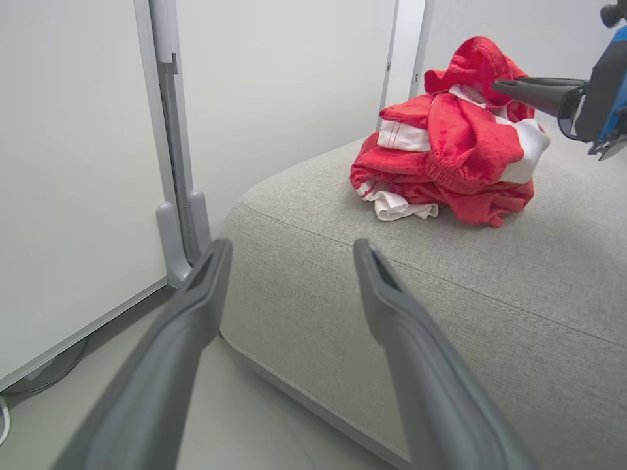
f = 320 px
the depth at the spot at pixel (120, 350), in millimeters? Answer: Its depth is about 601 millimeters.
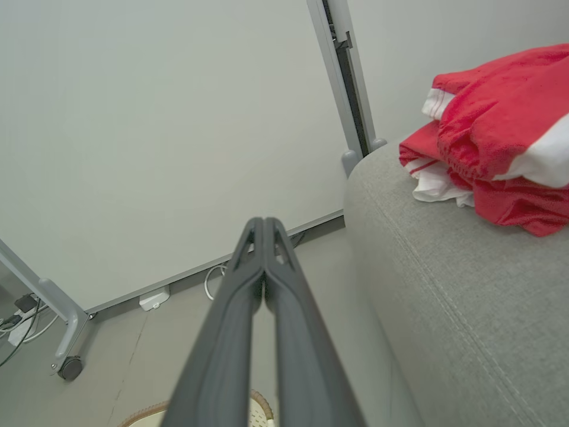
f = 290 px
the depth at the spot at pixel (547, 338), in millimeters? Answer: Its depth is about 185 millimeters.
